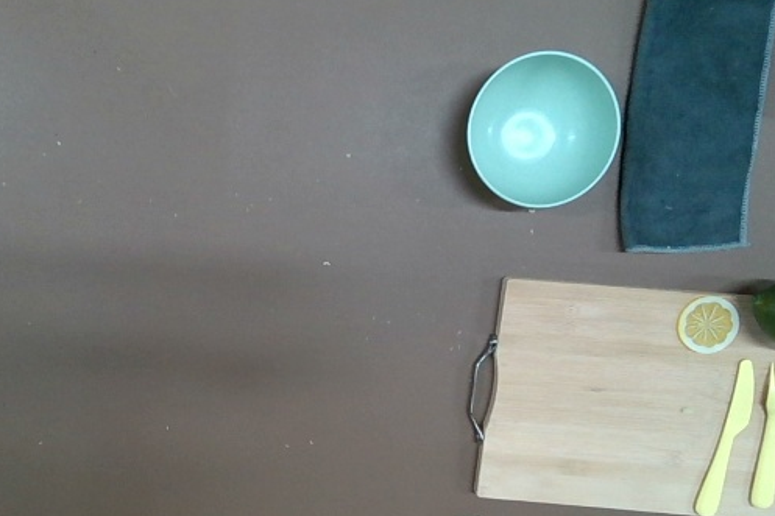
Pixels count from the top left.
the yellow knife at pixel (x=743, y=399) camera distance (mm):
603
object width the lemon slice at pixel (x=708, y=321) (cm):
5.9
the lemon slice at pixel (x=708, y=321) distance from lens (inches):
23.1
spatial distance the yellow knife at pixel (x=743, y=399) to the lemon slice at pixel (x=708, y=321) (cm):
9.2
